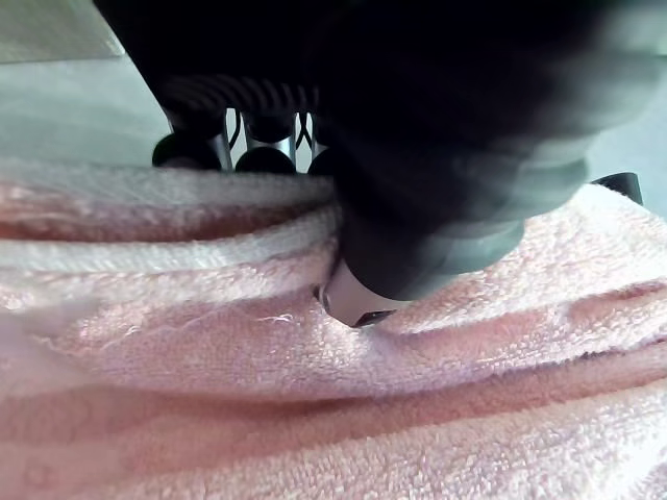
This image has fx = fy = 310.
[INFO] the spot at (262, 342) distance to camera: 4.1 inches
[INFO] nearer to lens (the spot at (42, 346) / the spot at (489, 483)): the spot at (489, 483)
[INFO] sensor-to-spot at (224, 455) distance: 4.1 inches
[INFO] range delta the spot at (349, 468) minus the spot at (626, 93): 2.0 inches
[INFO] depth at the spot at (41, 98): 5.5 inches
